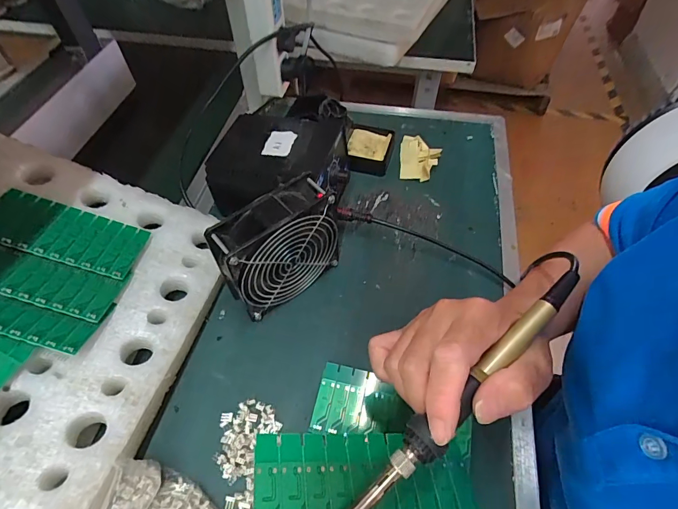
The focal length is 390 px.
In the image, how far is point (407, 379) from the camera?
226 mm

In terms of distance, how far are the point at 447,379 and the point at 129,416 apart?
260 millimetres

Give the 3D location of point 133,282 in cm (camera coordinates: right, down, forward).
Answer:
(-20.2, 2.7, 38.2)

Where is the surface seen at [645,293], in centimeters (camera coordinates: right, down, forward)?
(19.6, 2.5, 25.0)

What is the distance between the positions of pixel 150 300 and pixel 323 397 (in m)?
0.190

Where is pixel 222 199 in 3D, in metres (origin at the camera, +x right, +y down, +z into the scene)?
(-0.142, -0.067, 0.476)

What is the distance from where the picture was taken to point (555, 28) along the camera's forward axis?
5.591ft

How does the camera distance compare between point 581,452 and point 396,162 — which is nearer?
point 581,452

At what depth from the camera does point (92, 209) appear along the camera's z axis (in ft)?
1.351

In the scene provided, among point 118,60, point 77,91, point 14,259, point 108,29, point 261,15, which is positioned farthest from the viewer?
point 108,29

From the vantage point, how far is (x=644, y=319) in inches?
9.48

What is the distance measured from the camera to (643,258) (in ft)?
0.873

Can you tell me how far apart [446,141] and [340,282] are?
297 mm

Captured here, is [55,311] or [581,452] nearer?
[581,452]

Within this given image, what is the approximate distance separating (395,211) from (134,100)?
0.714 meters

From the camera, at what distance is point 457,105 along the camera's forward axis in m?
1.790

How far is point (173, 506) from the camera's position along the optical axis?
1.011ft

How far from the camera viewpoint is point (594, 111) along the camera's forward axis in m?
1.971

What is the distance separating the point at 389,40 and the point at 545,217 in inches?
46.98

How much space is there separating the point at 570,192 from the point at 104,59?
1.766m

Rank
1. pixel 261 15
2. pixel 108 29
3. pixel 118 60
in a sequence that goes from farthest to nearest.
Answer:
pixel 108 29 > pixel 118 60 > pixel 261 15

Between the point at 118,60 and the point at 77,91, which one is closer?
the point at 77,91

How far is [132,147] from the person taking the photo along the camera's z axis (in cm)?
97.3
